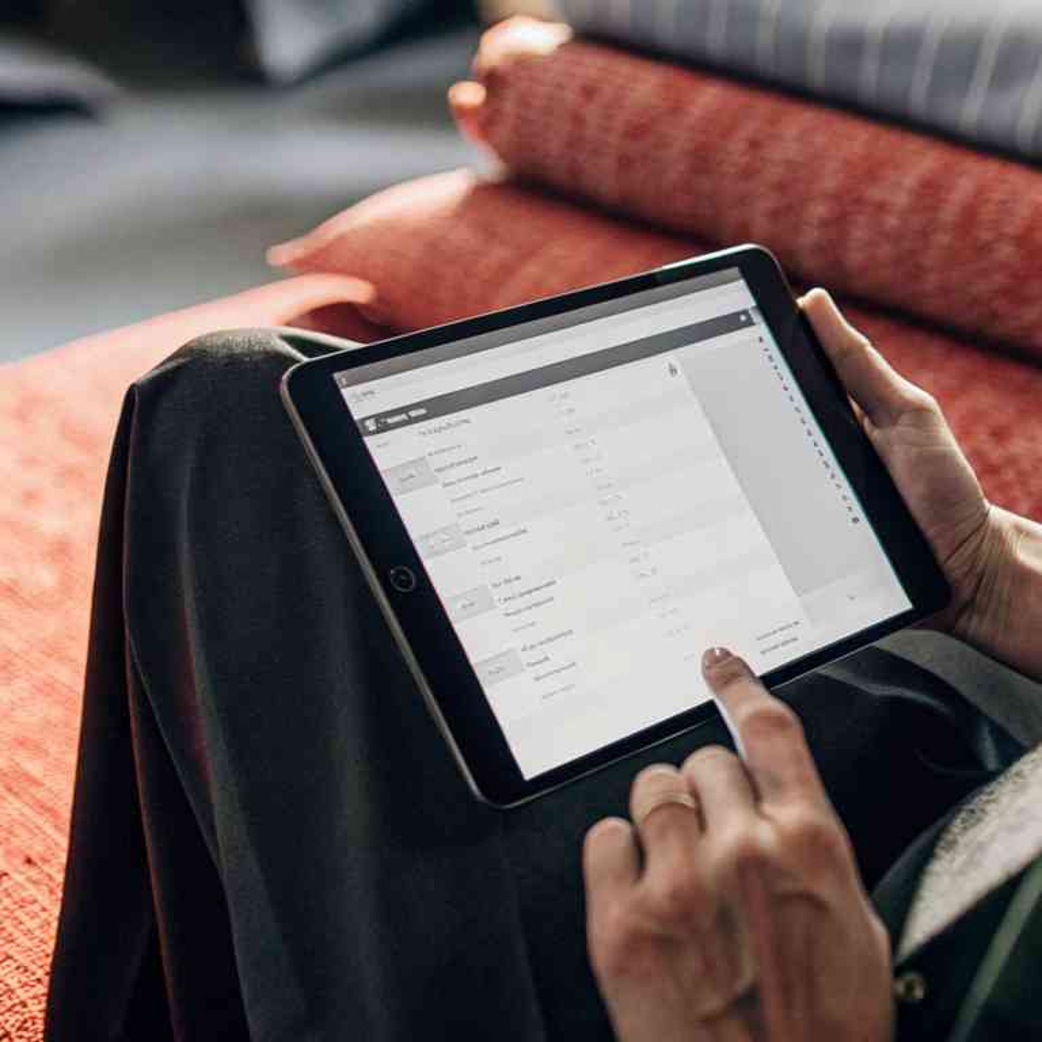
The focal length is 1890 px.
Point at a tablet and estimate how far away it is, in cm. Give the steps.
Pixel: (611, 513)
Edge pixels: (343, 524), (900, 502)
Size in the image = √((900 − 343)² + (524 − 502)²) = 557 px
True size ≈ 22.5 cm
Depth = focal length × true size ÷ size in the image = 1890 × 22.5 ÷ 557 = 76.3 cm
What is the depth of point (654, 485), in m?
0.779
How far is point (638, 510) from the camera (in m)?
0.771
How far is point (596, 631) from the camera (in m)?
0.749
